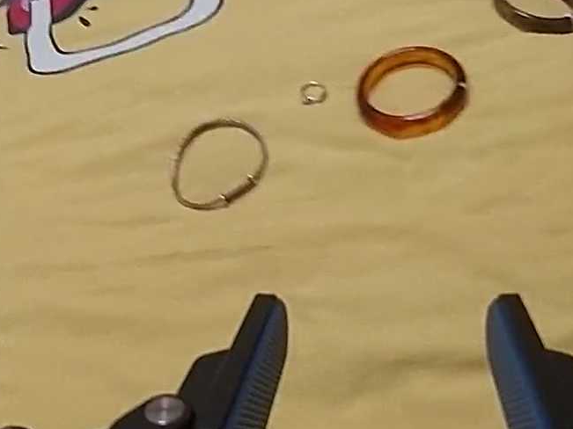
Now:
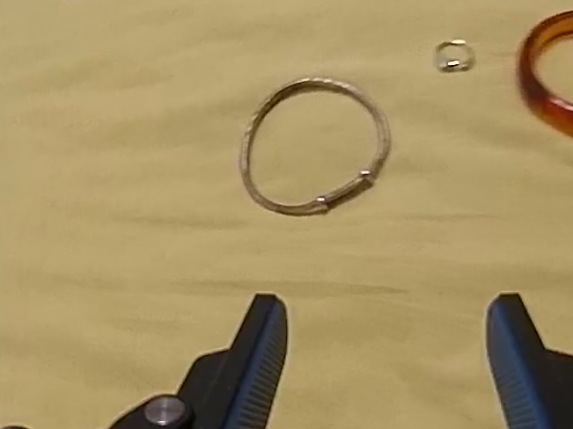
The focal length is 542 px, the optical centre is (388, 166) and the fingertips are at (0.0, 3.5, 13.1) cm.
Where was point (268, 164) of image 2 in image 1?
[189, 178]
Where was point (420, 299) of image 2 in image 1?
[285, 252]
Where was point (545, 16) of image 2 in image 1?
[378, 56]
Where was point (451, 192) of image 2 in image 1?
[308, 182]
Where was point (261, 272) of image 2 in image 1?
[186, 248]
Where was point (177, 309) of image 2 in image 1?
[133, 278]
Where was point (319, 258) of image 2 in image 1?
[221, 235]
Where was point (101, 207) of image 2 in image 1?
[79, 220]
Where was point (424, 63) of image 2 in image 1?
[292, 100]
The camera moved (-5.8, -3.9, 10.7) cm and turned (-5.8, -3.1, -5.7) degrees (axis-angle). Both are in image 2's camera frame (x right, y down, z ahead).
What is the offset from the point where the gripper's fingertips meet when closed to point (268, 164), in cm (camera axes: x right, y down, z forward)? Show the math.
In image 1: (189, 178)
Lens distortion: small
With the camera's turn undone = (189, 178) rotated by (5.8, 3.1, 5.7) degrees = (223, 105)
Shift in y = 105 − 164 = -59 px
Pixels from centre = 105 − 166 = -61 px
Depth = (focal length × move down − pixels from centre × move ahead) ÷ shift = (542 × (-3.9) − (-61) × 10.7) ÷ (-59) = (-2113.8 − (-652.7)) ÷ (-59) = -1461.1 ÷ (-59) = 24.8 cm
Right of the camera = (x − centre x) × depth ÷ focal length = (268 − 388) × 24.8 ÷ 542 = -5.5 cm
Down from the camera = (y − centre y) × depth ÷ focal length = (164 − 166) × 24.8 ÷ 542 = -0.1 cm
From the fingertips = (right, down, depth) − fingertips = (-5.5, -0.1, 24.8) − (0.0, 3.5, 13.1) = (-5.5, -3.6, 11.7) cm
Between the fingers? no
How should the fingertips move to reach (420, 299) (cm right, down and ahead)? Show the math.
In image 1: (285, 252)
Lens distortion: small
With the camera's turn undone = (285, 252) rotated by (5.8, 3.1, 5.7) degrees = (311, 187)
Shift in y = 187 − 299 = -112 px
Pixels from centre = 187 − 166 = 21 px
Depth = (focal length × move down − pixels from centre × move ahead) ÷ shift = (542 × (-3.9) − 21 × 10.7) ÷ (-112) = (-2113.8 − 224.7) ÷ (-112) = -2338.5 ÷ (-112) = 20.9 cm
Right of the camera = (x − centre x) × depth ÷ focal length = (420 − 388) × 20.9 ÷ 542 = 1.2 cm
Down from the camera = (y − centre y) × depth ÷ focal length = (299 − 166) × 20.9 ÷ 542 = 5.1 cm
From the fingertips = (right, down, depth) − fingertips = (1.2, 5.1, 20.9) − (0.0, 3.5, 13.1) = (1.2, 1.6, 7.8) cm
Between the fingers? no
